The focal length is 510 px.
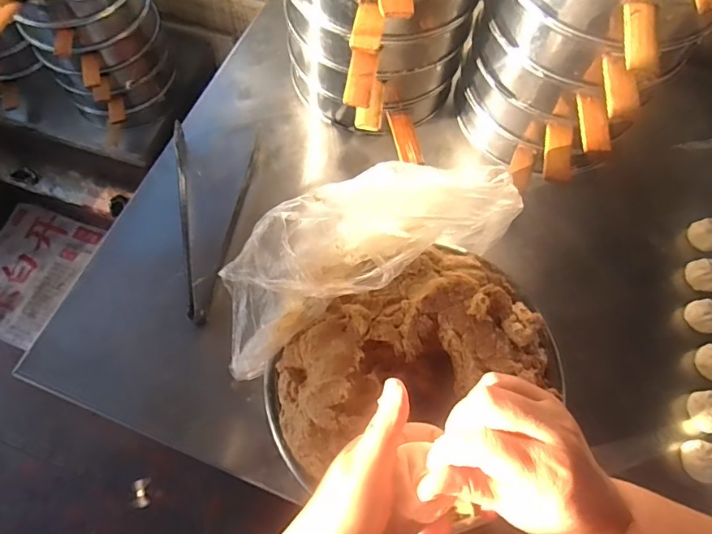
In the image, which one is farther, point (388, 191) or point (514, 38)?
point (514, 38)

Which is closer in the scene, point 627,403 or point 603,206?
point 627,403

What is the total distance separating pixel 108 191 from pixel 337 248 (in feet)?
3.320

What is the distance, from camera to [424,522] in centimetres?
29.3

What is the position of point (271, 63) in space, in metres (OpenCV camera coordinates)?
(-0.124, -0.299, 0.757)

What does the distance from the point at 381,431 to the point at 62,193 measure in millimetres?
1342

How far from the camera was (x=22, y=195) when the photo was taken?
1.509 meters

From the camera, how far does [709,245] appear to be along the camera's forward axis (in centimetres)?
65.5

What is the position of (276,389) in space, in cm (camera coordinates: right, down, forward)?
(-7.5, 11.5, 48.3)

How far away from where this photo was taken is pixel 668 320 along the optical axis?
0.651m

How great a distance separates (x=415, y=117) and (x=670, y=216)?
0.377 m

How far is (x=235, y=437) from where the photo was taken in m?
0.925

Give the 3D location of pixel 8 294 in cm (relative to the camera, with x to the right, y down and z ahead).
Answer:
(-95.6, 7.7, 141.6)

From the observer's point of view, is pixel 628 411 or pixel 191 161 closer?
pixel 628 411

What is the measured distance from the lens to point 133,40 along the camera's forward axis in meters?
1.002

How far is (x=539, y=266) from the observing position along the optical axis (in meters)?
0.664

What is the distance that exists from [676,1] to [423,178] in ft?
0.884

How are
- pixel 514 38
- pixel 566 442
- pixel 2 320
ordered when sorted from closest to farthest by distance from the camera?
pixel 566 442
pixel 514 38
pixel 2 320

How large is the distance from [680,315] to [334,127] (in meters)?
0.520

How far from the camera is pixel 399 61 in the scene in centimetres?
61.5

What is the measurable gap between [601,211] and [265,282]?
0.485 m

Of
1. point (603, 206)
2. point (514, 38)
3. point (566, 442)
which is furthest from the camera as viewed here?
point (603, 206)

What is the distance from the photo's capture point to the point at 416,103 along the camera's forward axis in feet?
2.391
